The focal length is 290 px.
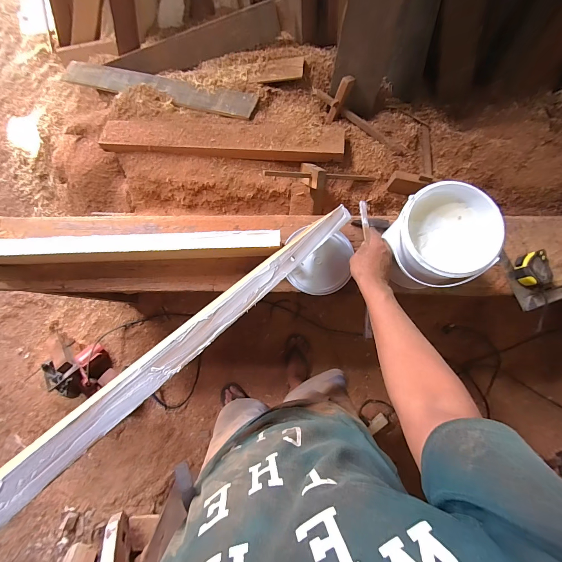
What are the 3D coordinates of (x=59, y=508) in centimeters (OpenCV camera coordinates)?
(-99.6, 102.6, 132.6)

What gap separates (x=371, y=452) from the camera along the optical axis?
0.436m

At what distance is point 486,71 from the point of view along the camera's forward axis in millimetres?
1080

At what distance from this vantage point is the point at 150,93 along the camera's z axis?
98.4 centimetres

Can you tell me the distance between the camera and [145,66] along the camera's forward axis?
1065mm

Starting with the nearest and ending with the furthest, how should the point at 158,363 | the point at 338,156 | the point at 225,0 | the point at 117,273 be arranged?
the point at 158,363 < the point at 117,273 < the point at 338,156 < the point at 225,0

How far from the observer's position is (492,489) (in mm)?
240

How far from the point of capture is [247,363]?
1370mm

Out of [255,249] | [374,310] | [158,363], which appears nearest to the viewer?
[158,363]

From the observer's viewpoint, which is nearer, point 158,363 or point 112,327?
point 158,363

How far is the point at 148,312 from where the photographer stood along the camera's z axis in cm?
134.2

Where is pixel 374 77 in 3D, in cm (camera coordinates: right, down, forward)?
(27.6, -60.1, 87.0)

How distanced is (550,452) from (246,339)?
144.3 centimetres

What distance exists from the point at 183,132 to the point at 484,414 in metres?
1.684

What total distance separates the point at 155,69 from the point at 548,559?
4.705ft

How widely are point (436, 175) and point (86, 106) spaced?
1.468m

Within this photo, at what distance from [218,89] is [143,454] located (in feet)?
4.989

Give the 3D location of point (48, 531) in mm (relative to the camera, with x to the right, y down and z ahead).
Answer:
(-1040, 1123, 1320)

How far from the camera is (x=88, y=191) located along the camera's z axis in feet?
3.715

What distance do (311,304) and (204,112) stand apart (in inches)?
34.60

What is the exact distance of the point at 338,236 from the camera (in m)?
0.734

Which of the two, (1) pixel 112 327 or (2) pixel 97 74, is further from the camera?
(1) pixel 112 327

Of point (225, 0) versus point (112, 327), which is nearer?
point (225, 0)
